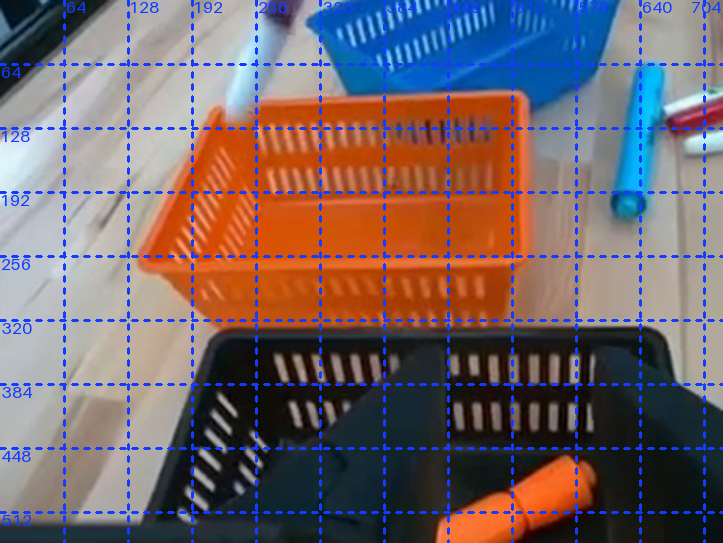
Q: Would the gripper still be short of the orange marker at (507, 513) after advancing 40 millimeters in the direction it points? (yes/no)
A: Yes
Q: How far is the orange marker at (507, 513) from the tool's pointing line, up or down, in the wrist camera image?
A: Down: 100 millimeters
